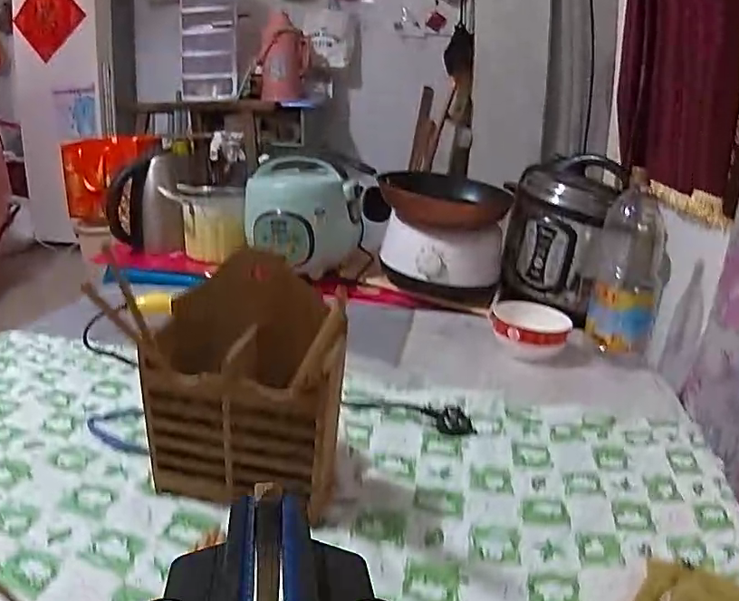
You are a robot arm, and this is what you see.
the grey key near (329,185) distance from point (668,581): Not in the image
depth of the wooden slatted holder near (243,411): 0.387 m
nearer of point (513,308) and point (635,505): Point (635,505)
